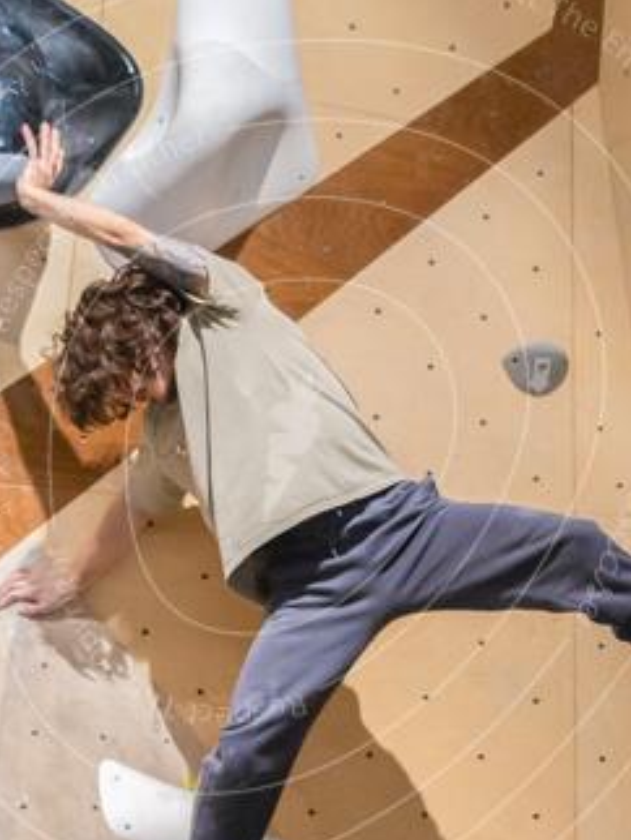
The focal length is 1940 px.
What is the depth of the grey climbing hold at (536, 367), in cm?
409.4
